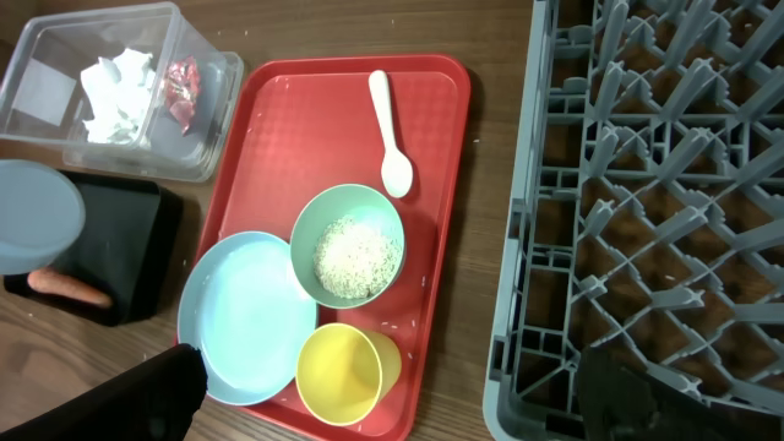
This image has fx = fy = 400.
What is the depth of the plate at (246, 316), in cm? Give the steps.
Physical span ≈ 17.8 cm
Edge pixels: (212, 247), (279, 390)
Span in the image = √((279 - 212)² + (390 - 247)²) = 158 px
Distance = focal length · physical span / span in the image = 400 · 17.8 / 158 = 45.1 cm
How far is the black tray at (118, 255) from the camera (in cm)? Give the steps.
Physical span ≈ 19.1 cm
Edge pixels: (74, 313), (120, 178)
Span in the image = √((120 - 74)² + (313 - 178)²) = 143 px
Distance = focal length · physical span / span in the image = 400 · 19.1 / 143 = 53.4 cm
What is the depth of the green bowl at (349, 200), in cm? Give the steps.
Physical span ≈ 12.0 cm
Edge pixels: (347, 184), (347, 308)
Span in the image = 308 - 184 = 124 px
Distance = focal length · physical span / span in the image = 400 · 12.0 / 124 = 38.7 cm
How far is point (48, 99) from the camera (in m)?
0.603
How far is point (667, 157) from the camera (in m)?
0.304
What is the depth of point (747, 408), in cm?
27.4
